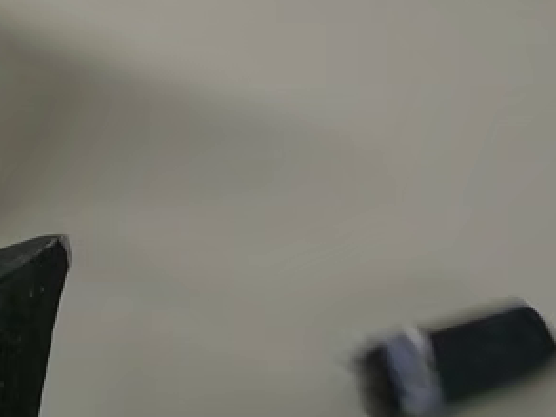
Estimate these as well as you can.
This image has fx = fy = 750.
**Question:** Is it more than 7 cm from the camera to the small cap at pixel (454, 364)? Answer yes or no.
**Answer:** yes

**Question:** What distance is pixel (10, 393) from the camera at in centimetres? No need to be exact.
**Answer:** 8 cm

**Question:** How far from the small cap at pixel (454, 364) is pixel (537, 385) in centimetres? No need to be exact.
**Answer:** 2 cm

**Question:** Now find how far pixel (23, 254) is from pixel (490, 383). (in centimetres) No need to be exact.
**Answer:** 10 cm

